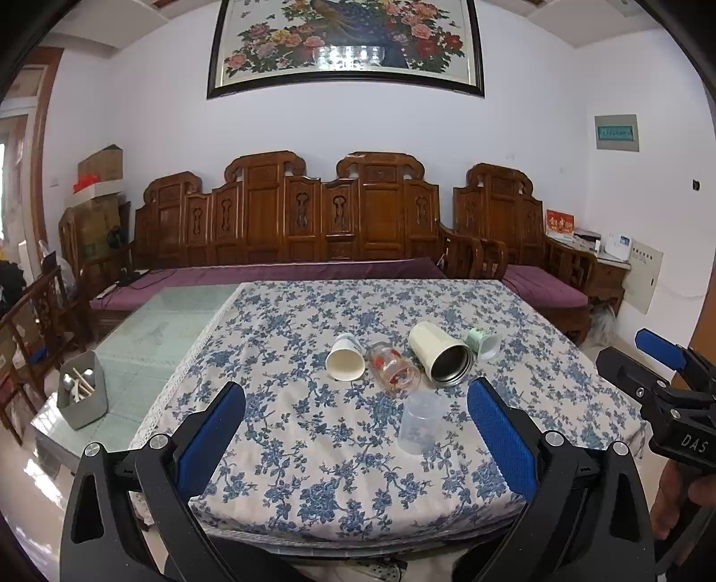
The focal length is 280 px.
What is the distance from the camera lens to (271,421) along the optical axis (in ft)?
1.321

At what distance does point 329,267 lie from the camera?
1.456 meters

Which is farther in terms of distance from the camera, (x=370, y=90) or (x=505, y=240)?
(x=505, y=240)

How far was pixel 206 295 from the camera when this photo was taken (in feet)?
2.807

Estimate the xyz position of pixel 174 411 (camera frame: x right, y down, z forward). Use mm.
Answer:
(-326, 191, 383)

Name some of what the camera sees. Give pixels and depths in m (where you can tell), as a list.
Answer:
- small green cup (483, 344): 0.532 m
- clear plastic cup (419, 422)
- cream steel tumbler (441, 359)
- grey utensil holder (83, 394)
- white paper cup (345, 363): 0.492 m

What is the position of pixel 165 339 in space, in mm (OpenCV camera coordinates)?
(-513, 94, 602)

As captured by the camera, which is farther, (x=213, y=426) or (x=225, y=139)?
(x=225, y=139)

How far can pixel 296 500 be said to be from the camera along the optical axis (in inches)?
10.91

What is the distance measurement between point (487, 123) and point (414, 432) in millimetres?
1869

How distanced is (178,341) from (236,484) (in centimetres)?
45.4

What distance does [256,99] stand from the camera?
127.6cm

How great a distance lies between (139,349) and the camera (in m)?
0.547

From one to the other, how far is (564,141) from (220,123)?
2440mm

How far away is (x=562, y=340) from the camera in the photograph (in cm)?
59.6

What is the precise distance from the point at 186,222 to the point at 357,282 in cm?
133.1

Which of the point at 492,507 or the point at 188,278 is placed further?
the point at 188,278

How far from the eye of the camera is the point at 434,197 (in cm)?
152.3
